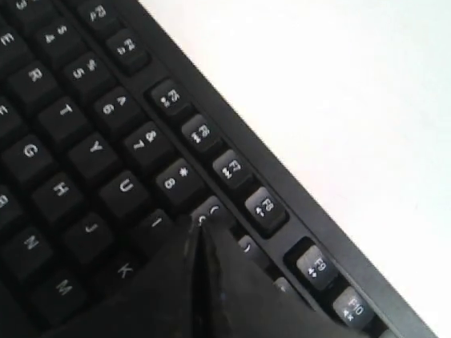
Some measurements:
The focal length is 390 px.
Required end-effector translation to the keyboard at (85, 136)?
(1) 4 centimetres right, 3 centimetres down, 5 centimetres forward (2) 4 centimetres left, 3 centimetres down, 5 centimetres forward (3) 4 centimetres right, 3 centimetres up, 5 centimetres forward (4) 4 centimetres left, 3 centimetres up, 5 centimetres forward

4

